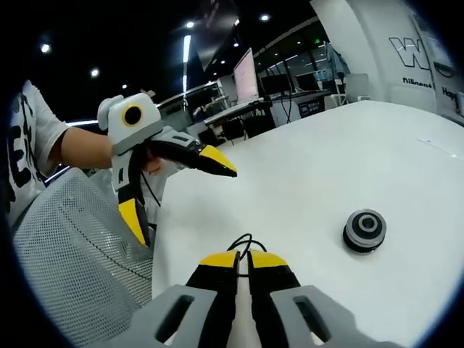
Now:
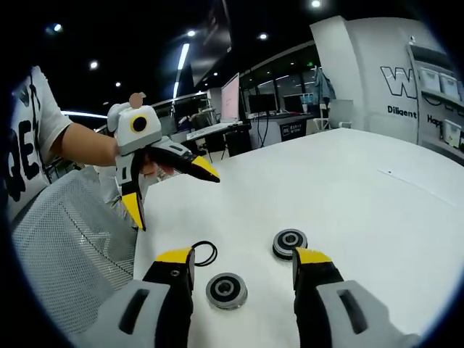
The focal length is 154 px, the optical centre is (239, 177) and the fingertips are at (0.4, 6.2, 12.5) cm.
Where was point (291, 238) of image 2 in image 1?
[368, 223]
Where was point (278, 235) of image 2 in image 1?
[351, 218]
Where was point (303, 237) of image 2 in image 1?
[381, 221]
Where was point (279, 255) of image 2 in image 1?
[352, 246]
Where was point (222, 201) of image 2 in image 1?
[247, 190]
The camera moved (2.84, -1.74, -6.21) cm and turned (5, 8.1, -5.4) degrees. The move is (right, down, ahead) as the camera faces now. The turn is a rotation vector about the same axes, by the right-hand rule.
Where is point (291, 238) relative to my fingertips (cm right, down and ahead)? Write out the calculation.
In image 1: (368, 223)
Lens distortion: too large to triangulate
Estimated depth ≈ 16.7 cm
Right of the camera ≈ 6.3 cm
Down from the camera ≈ 7.3 cm
From the fingertips = (right, down, depth) − fingertips = (6.3, 7.3, 16.7) − (0.4, 6.2, 12.5) = (5.9, 1.1, 4.2) cm
Between the fingers? no
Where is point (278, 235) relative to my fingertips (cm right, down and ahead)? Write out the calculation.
In image 1: (351, 218)
Lens distortion: too large to triangulate
Estimated depth ≈ 18.0 cm
Right of the camera ≈ 4.9 cm
Down from the camera ≈ 7.3 cm
From the fingertips = (right, down, depth) − fingertips = (4.9, 7.3, 18.0) − (0.4, 6.2, 12.5) = (4.5, 1.1, 5.5) cm
Between the fingers? no
